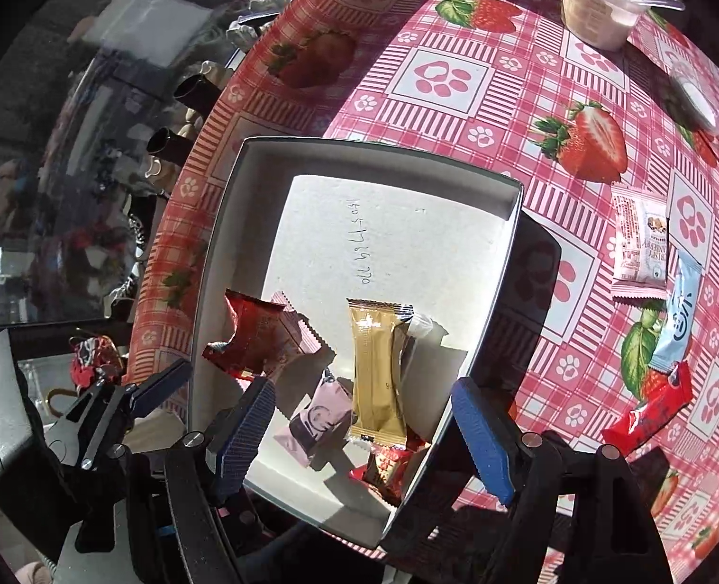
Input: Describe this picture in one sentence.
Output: A robot gripper reaches over an open box of wrapped snacks on a patterned tablecloth, with more wrapped snacks lying to the right.
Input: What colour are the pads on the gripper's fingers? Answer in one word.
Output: Blue
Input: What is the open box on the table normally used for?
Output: Holding or storing things
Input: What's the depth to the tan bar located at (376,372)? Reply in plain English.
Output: Around 167 mm.
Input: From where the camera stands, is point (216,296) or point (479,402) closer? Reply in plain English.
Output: I'd say point (479,402).
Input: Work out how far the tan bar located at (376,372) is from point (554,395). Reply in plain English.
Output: I'd say 126 mm.
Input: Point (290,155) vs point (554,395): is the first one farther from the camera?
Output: Yes
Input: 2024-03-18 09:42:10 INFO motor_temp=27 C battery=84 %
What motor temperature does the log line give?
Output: 27 C
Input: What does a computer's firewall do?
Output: Blocks unwanted network traffic
